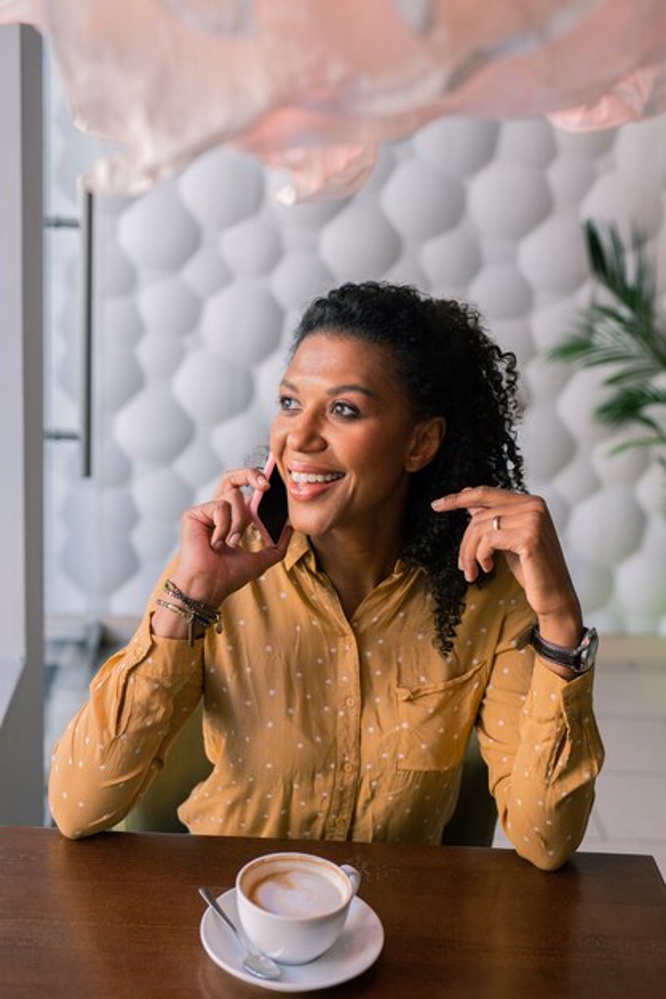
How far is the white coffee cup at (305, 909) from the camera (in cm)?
121.4
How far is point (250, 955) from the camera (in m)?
1.192
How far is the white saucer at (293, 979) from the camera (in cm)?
122.0
